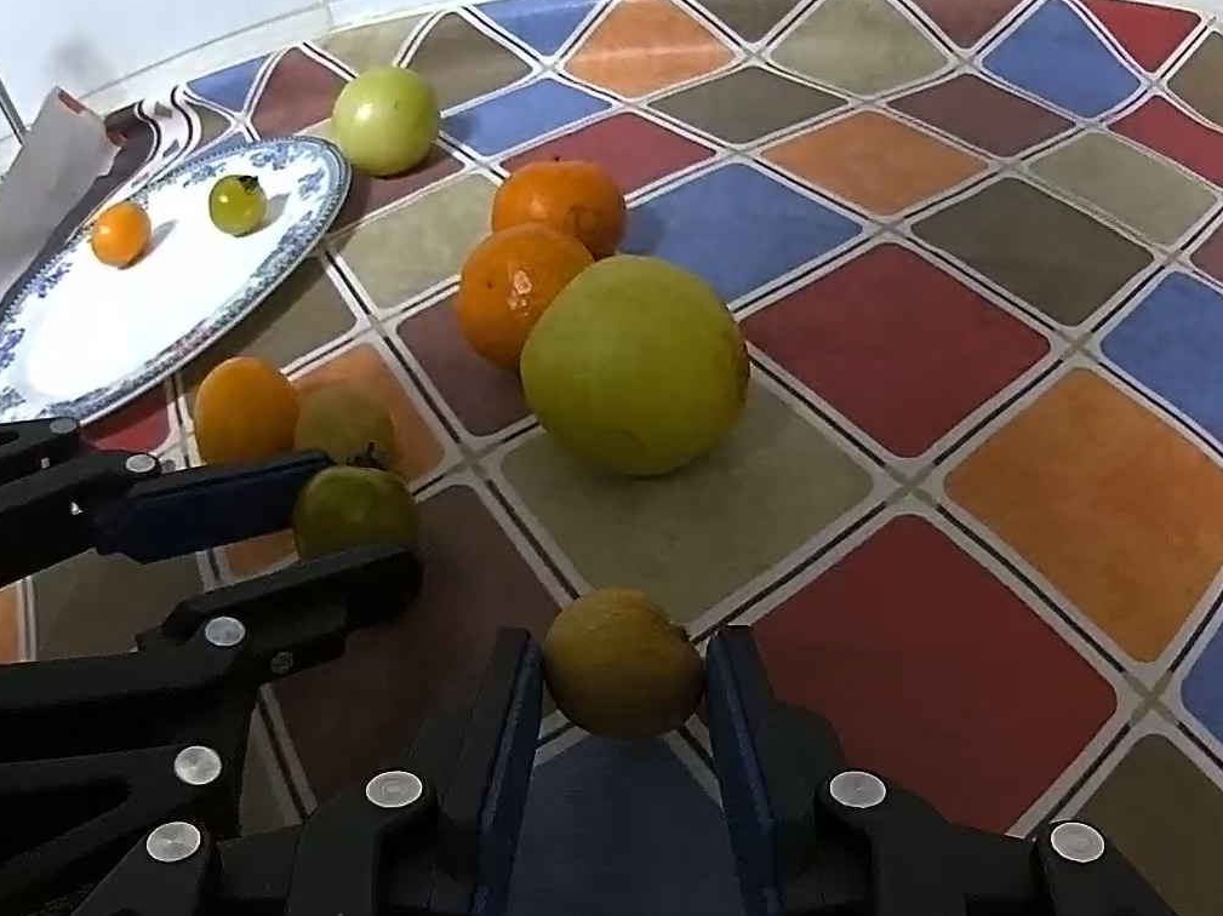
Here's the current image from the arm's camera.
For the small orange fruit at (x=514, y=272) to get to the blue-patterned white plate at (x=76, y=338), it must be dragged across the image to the left.
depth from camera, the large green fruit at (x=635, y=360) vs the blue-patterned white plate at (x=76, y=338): closer
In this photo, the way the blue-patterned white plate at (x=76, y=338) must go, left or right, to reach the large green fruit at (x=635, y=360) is right.
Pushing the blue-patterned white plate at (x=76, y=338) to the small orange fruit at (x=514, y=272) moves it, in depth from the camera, closer
